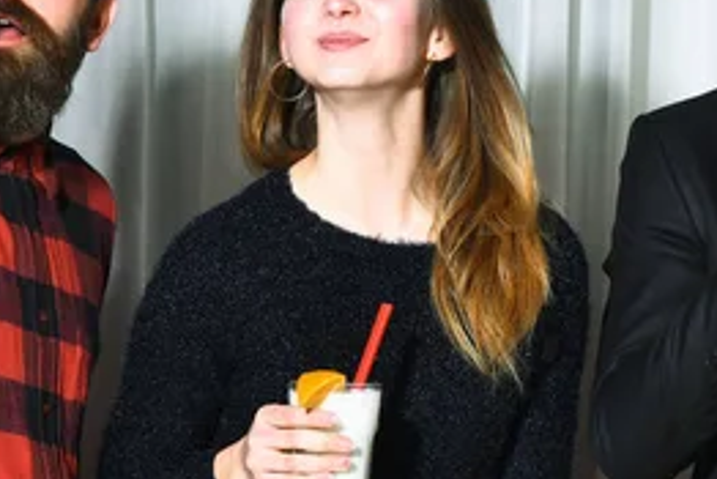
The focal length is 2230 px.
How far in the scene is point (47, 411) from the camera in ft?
7.06

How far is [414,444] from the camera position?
217cm

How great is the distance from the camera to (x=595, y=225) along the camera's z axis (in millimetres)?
3375

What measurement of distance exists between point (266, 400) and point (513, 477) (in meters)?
0.26

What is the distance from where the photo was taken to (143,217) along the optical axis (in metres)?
3.22

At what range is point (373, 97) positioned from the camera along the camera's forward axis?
7.53 feet

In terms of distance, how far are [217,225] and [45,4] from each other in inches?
11.4

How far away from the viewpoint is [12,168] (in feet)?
7.35

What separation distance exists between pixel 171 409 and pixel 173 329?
79mm

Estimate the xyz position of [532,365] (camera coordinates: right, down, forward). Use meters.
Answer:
(0.17, 0.13, 2.24)

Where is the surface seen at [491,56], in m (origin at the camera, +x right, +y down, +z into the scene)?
(0.14, -0.20, 2.39)

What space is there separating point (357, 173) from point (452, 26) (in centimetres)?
19

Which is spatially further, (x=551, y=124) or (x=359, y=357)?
(x=551, y=124)

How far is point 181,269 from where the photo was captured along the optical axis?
225cm

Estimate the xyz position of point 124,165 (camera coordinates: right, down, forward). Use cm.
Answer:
(-34, -11, 322)

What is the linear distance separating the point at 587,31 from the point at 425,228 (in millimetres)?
1184

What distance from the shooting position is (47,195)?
227 cm

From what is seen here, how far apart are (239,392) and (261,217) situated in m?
0.19

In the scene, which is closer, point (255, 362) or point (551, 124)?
point (255, 362)

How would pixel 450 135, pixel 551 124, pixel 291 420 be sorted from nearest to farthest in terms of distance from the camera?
pixel 291 420, pixel 450 135, pixel 551 124

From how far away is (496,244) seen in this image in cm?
226

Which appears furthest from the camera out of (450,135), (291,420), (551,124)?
(551,124)
